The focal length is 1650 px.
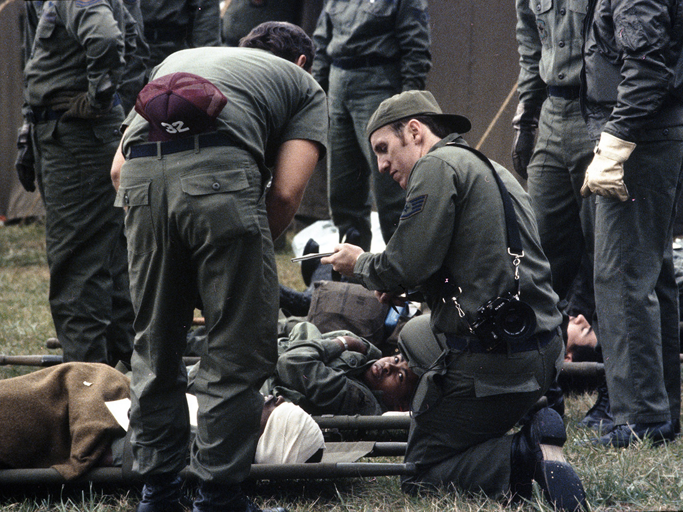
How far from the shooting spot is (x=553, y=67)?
7485mm

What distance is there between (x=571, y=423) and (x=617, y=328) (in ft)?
2.52

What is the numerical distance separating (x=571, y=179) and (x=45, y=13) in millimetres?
2824

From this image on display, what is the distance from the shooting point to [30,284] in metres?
13.6

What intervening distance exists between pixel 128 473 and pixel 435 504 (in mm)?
1055

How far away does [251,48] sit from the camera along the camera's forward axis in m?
5.81

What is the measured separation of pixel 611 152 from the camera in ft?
20.8

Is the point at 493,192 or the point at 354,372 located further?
the point at 354,372

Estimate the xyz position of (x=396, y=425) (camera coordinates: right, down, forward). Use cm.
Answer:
(22, 68, 659)

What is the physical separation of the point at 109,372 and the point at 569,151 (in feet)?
7.76

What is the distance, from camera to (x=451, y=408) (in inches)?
229

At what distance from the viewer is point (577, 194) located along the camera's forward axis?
751 cm

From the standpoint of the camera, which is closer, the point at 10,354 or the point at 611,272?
the point at 611,272

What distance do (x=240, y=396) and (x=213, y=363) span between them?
0.42ft

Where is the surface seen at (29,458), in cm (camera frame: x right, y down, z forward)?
(-110, 71, 582)

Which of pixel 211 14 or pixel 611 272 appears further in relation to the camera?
pixel 211 14

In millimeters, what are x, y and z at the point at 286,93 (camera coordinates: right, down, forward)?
(-180, -533, 5406)

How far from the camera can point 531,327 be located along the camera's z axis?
17.9 ft

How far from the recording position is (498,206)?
18.6ft

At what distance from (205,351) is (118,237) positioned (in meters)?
3.99

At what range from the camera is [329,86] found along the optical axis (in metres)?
11.8

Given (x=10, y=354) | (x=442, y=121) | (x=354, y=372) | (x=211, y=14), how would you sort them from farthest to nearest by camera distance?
(x=211, y=14)
(x=10, y=354)
(x=354, y=372)
(x=442, y=121)

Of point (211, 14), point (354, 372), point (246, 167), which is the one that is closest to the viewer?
point (246, 167)
